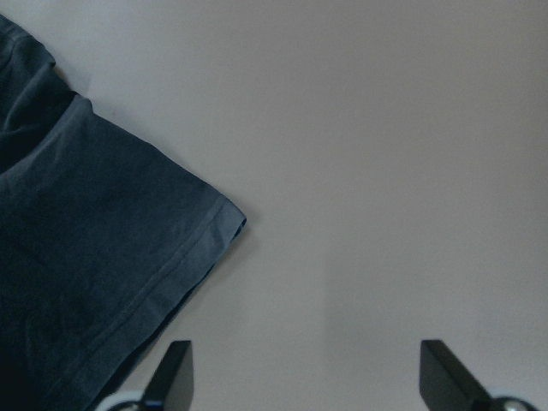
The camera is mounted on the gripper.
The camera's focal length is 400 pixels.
The camera sees pixel (x=535, y=59) at a depth of 26.6 centimeters.
The real-world distance between pixel (x=185, y=139) and pixel (x=535, y=59) is approximately 24.6 centimeters.
The photo places pixel (x=365, y=375) at a depth of 22.0 centimeters.
Measured in 3D, the distance from pixel (x=365, y=375) to pixel (x=254, y=118) is 18.0 centimeters.
The actual distance between pixel (x=123, y=253) and pixel (x=56, y=226) is close to 5.1 centimeters.
From the lens, pixel (x=398, y=306) is about 23.0 centimeters away.
